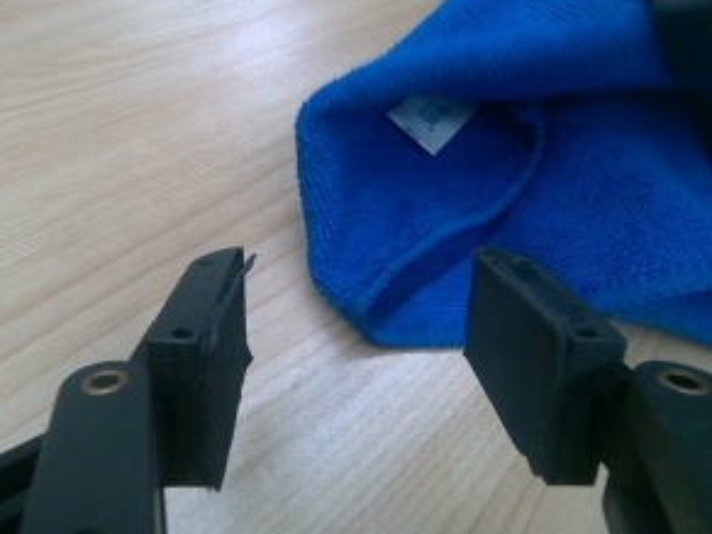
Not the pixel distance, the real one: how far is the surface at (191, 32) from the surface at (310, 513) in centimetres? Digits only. 19.3
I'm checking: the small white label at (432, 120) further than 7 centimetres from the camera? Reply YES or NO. YES
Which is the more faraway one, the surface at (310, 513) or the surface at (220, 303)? surface at (310, 513)
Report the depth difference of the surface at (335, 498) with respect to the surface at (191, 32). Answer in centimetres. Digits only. -9.2
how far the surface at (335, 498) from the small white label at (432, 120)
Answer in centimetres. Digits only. 10.7
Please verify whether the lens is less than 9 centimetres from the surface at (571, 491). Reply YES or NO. NO
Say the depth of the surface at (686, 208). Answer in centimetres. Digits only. 13.2
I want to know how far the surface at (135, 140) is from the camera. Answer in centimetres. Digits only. 18.2
